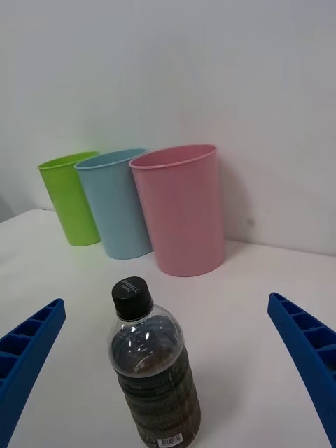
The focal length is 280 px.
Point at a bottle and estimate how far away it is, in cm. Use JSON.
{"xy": [154, 370], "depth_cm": 22.1}
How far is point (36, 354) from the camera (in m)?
0.105
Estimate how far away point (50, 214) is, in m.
1.060
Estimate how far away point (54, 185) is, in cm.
67.2
